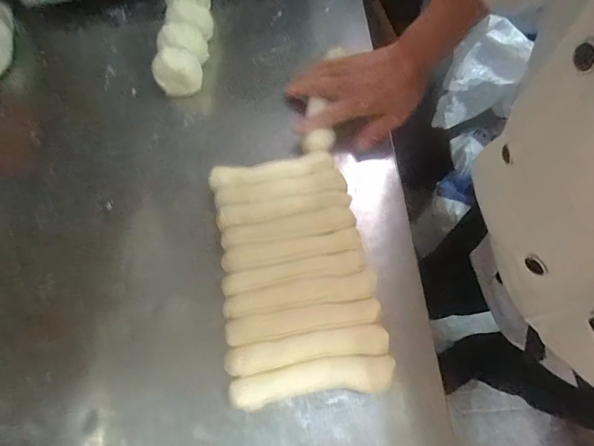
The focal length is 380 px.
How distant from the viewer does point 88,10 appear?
55.7 centimetres

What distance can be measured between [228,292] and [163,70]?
0.901 feet

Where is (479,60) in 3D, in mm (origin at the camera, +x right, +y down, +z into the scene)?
(327, -292, 688)

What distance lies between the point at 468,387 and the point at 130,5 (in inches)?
44.22

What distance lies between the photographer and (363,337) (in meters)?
0.332

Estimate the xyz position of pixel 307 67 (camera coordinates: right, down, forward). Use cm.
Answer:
(1.3, -19.5, 48.0)

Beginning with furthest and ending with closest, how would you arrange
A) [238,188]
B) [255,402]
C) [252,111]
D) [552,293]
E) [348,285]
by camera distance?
[252,111] → [238,188] → [348,285] → [255,402] → [552,293]

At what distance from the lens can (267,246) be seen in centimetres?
36.5

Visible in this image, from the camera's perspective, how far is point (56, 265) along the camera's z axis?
1.252ft

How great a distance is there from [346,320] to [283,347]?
0.060 meters

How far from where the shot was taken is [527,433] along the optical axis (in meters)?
0.992

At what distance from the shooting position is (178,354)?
34.9cm

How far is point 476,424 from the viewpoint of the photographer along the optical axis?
99.6cm

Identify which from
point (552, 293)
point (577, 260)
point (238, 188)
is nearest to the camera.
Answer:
point (577, 260)

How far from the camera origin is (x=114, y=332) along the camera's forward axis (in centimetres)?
35.8

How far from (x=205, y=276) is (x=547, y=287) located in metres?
0.287

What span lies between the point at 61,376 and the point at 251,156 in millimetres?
287

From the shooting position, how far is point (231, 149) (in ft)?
1.483

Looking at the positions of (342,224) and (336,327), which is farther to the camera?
(342,224)

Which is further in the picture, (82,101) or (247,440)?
(82,101)

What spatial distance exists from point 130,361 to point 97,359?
0.031 meters

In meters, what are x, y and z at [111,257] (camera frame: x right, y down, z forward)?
(-0.187, 0.034, 0.388)

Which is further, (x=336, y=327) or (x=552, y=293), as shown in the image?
(x=336, y=327)
